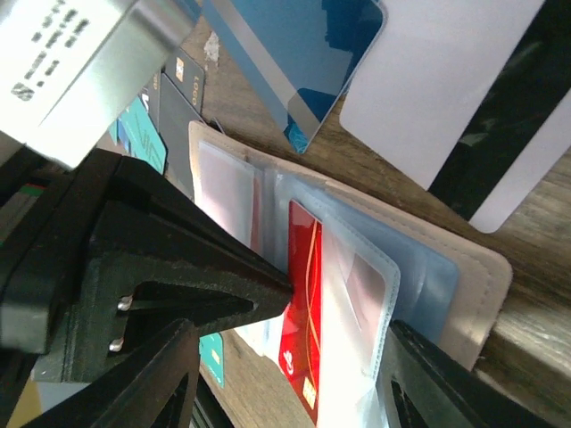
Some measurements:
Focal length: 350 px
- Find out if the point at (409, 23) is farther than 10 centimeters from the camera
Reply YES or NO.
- NO
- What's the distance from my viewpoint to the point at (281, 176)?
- 12.8 centimeters
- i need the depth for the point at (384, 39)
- 8.9 centimeters
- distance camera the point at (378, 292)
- 9.6 centimeters
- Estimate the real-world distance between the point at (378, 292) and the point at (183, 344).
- 5.3 centimeters
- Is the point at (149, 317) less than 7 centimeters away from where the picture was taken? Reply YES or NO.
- NO
